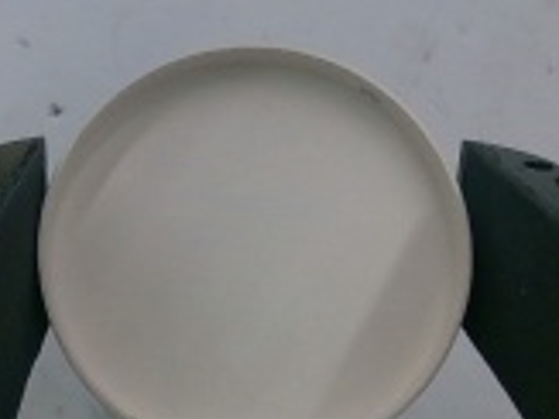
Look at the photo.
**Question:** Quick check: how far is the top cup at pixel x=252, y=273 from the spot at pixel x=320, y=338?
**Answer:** 11 mm

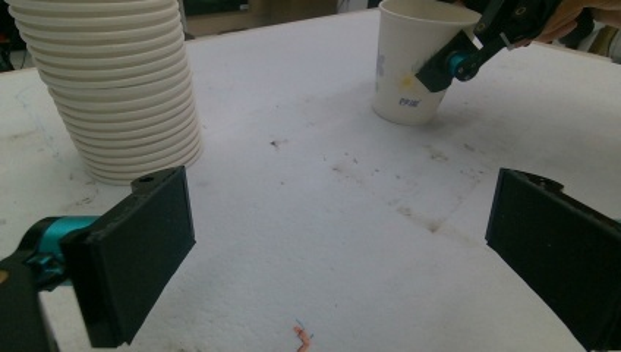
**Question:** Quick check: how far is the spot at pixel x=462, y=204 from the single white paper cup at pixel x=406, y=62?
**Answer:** 109 mm

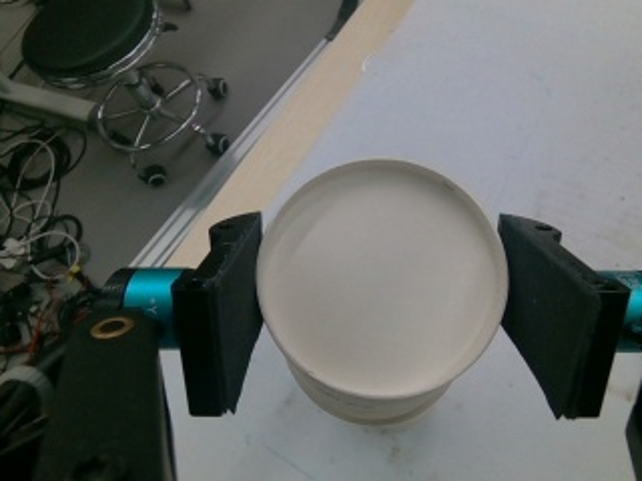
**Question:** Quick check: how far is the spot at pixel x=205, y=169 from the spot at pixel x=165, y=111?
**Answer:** 207 mm

